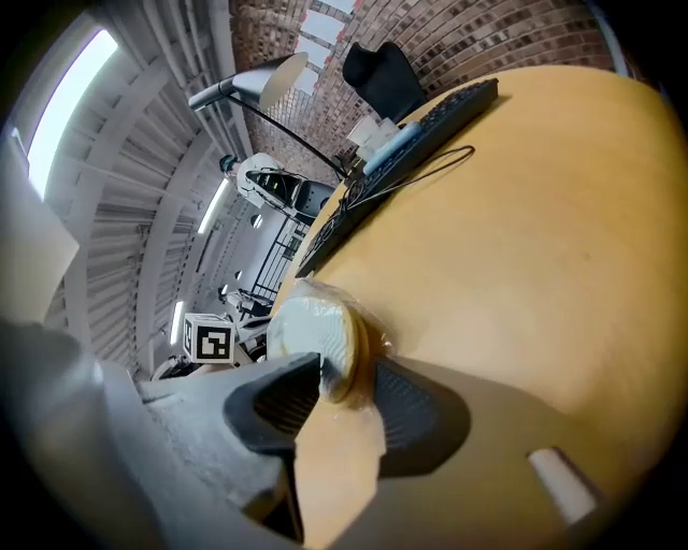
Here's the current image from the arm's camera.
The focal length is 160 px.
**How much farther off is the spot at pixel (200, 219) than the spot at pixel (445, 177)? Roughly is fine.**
3005 millimetres

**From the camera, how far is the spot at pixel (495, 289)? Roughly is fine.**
67 millimetres

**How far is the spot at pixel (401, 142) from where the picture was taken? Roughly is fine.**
162 millimetres

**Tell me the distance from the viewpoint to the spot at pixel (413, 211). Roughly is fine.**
154 millimetres

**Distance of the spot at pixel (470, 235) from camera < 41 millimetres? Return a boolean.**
false

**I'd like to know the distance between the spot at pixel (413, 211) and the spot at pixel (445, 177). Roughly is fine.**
47 millimetres

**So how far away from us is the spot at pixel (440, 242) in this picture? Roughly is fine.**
111 millimetres

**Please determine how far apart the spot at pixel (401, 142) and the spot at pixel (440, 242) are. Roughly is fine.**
149 millimetres

